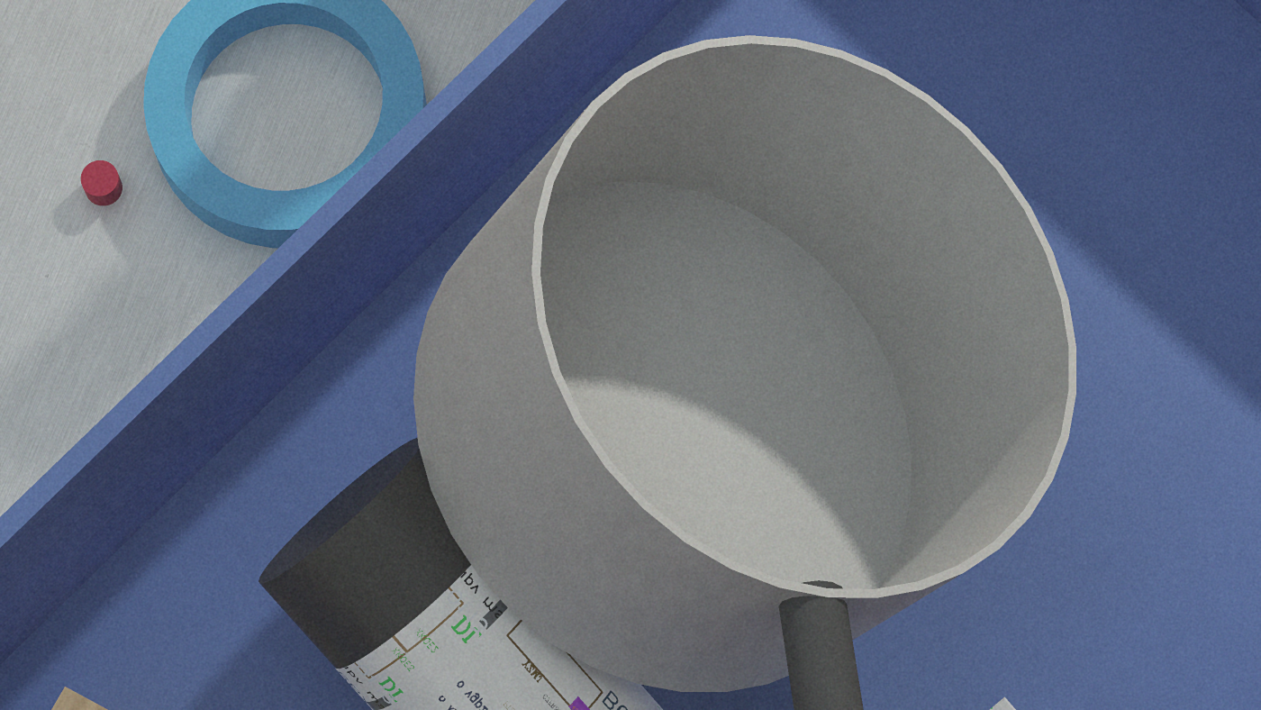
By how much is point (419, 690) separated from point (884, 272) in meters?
0.231

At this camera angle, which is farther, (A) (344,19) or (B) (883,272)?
(A) (344,19)

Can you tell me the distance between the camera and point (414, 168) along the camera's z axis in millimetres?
1491

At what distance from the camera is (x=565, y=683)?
141.7 cm

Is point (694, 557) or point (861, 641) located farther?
point (861, 641)

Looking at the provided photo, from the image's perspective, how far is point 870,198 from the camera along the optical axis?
1466mm

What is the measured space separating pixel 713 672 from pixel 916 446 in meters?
0.137

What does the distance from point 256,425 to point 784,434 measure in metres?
0.217

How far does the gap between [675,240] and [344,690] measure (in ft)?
0.700

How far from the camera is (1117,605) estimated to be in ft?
5.063

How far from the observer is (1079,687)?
153.5cm

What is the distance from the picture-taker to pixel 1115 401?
5.132ft

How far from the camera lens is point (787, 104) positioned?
143.7 centimetres

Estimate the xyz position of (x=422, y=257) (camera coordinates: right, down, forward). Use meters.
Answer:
(-0.080, -0.037, 1.582)

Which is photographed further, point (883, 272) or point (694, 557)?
point (883, 272)

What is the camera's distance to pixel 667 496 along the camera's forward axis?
4.742ft

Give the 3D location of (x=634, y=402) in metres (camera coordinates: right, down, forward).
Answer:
(0.001, 0.017, 1.454)
